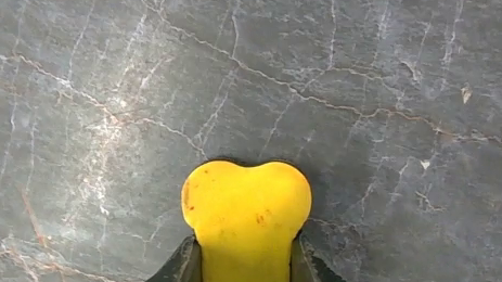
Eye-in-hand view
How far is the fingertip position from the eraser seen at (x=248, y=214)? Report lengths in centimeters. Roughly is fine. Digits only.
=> 2
